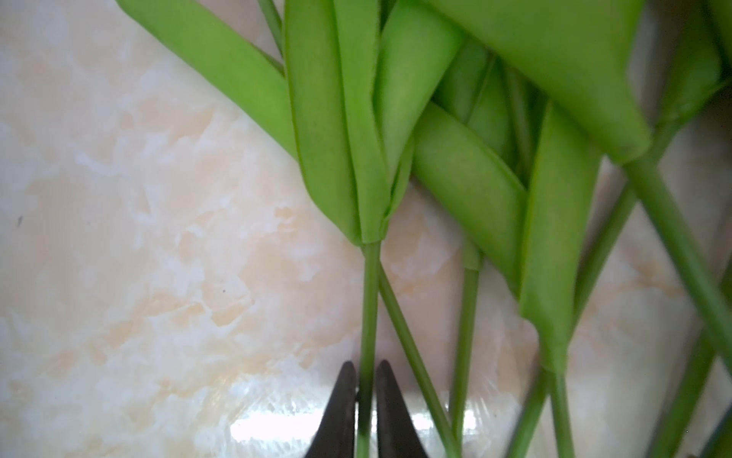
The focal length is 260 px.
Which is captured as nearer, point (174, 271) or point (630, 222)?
point (630, 222)

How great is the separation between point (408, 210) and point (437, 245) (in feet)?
0.050

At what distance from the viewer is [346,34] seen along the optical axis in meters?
0.068

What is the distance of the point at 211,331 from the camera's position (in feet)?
0.341

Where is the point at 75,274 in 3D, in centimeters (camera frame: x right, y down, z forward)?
(-12.3, 1.8, 10.9)

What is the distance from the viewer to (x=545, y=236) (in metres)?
0.066

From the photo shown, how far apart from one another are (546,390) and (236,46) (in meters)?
0.151

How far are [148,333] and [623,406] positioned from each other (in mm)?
182

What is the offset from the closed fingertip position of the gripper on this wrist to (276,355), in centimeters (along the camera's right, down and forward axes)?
(-3.3, -0.4, 0.7)

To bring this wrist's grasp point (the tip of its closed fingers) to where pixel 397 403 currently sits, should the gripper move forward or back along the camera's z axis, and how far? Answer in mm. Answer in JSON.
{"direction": "back", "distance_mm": 22}

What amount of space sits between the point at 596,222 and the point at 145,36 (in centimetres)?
17.4

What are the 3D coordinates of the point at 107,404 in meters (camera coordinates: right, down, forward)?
(-0.113, 0.072, 0.112)

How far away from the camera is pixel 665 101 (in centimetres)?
7.7

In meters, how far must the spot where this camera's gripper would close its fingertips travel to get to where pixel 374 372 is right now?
0.005

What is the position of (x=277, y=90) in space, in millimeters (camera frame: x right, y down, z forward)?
(-28, -42, 82)

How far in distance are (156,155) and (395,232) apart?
0.098 metres

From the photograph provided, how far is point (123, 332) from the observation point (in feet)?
0.356

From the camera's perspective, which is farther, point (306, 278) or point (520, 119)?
point (306, 278)

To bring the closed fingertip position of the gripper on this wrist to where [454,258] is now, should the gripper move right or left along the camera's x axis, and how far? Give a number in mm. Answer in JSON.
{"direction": "right", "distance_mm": 33}

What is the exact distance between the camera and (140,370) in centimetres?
10.9

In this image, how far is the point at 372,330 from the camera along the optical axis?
3.45 inches

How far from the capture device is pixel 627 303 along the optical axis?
8.5 cm

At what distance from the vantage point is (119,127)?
0.102m

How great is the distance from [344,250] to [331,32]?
64 mm

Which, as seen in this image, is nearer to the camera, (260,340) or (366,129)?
(366,129)
